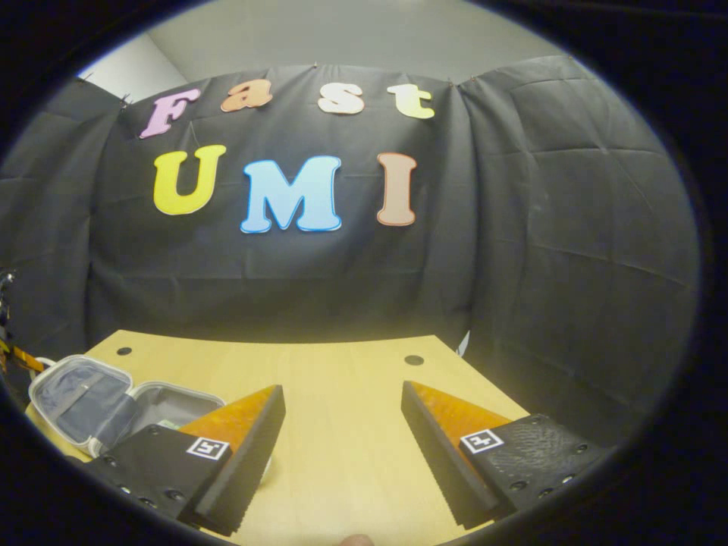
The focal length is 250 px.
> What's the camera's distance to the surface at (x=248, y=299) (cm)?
Approx. 75.2 cm.
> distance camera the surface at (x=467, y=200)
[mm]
Approx. 833 mm.
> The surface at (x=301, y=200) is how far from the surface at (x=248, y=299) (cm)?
Approx. 42.1 cm.
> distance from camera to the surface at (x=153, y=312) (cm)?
Approx. 66.6 cm.
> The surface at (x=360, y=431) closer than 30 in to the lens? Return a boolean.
True
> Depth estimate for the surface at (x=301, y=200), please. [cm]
Approx. 75.6 cm.
